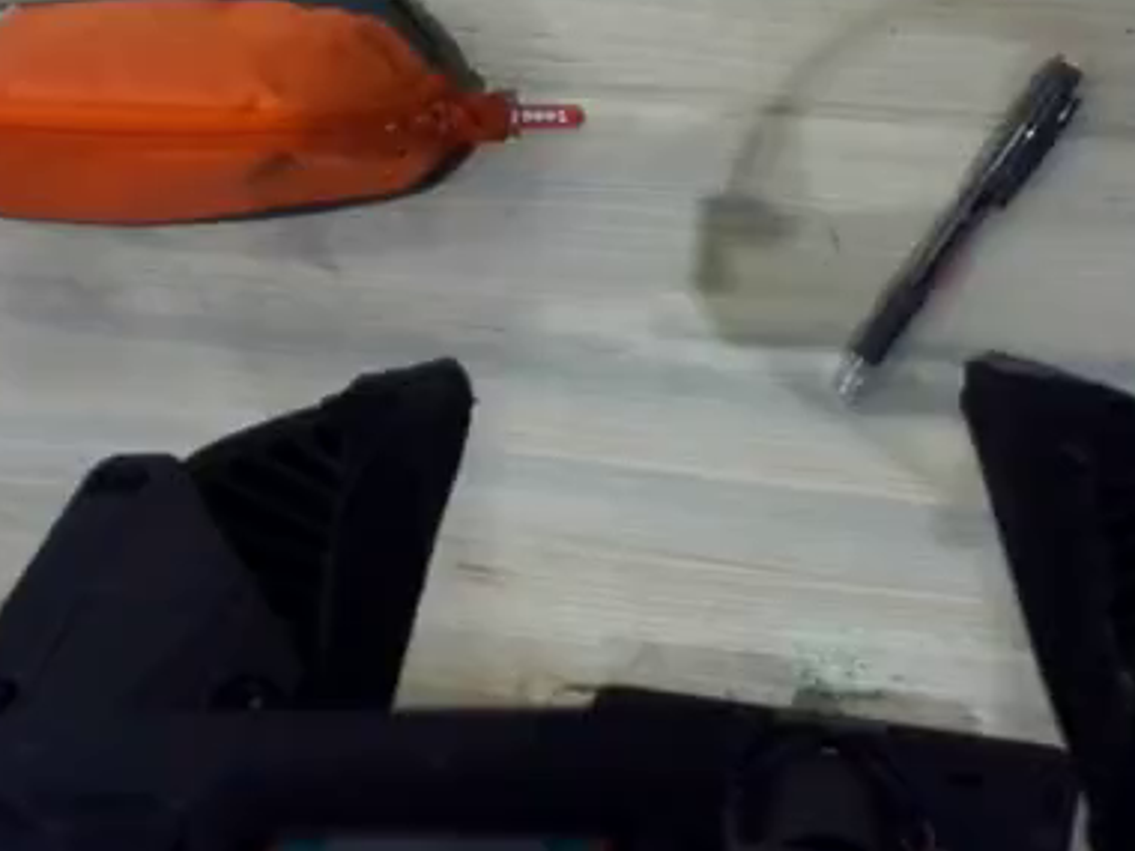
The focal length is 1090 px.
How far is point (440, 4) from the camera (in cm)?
40.9
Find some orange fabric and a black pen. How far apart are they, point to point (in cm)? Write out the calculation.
Orange fabric: at (189, 106), depth ≈ 34.9 cm
Black pen: at (1031, 129), depth ≈ 38.1 cm
Offset across the image ≈ 27.8 cm
Depth offset = 38.1 - 34.9 = 3.2 cm
Total distance = √(offset across the image² + depth offset²) = √(27.8² + 3.2²) = 28.0 cm
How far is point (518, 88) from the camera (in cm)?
41.2
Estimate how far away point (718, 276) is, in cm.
41.8
